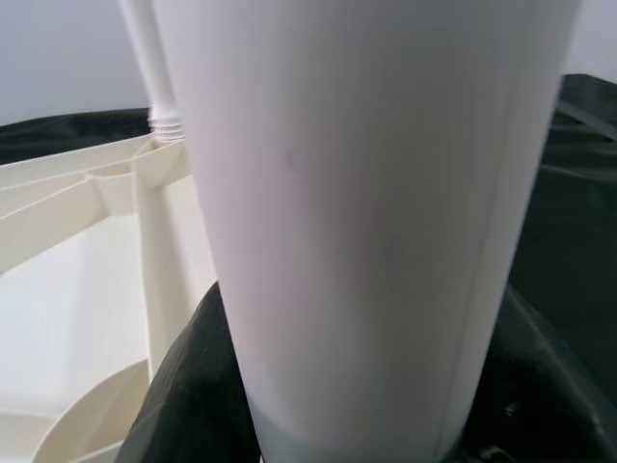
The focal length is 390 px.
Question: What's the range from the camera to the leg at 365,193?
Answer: 4.9 centimetres.

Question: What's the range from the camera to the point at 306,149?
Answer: 4.7 centimetres.

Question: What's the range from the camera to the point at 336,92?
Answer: 4.4 centimetres.

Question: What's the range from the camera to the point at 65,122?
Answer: 44.2 centimetres.

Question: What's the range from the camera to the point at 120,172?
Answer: 28.3 centimetres.

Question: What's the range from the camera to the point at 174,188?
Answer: 28.3 centimetres.

